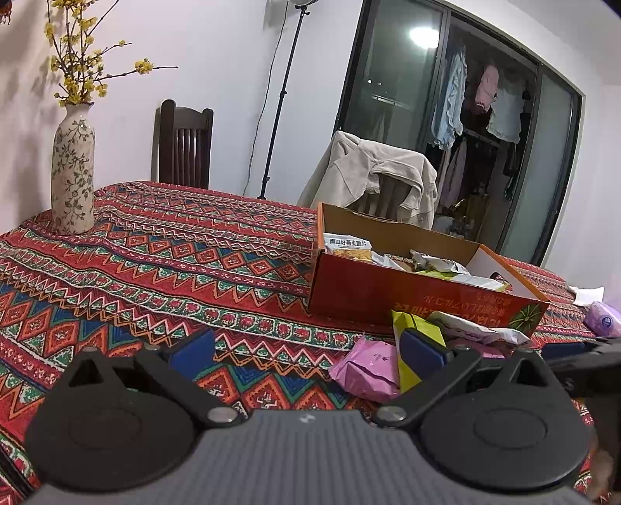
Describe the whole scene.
A table covered with a brightly patterned cloth holds a vase of flowers and an open box of packets, with more packets lying beside it. Behind the table are chairs, one draped with a pale garment, and a wardrobe with a sliding door open to show hanging clothes. Dark gripper parts fill the bottom of the view.
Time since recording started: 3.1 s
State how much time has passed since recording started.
3.1 s have passed since recording started.
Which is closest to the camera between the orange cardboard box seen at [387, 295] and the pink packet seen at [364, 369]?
the pink packet
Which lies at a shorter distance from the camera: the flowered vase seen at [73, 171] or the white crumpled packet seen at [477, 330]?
the white crumpled packet
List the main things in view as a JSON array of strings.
["table", "patterned tablecloth", "vase", "yellow flowers", "chairs", "jacket", "open box", "packets", "wardrobe", "hanging clothes", "stand", "gripper"]
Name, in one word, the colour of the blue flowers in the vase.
Yellow
